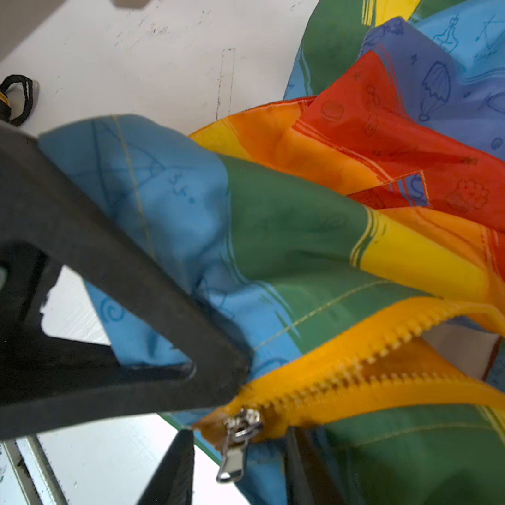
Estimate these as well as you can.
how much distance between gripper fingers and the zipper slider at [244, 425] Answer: Looks like 8 millimetres.
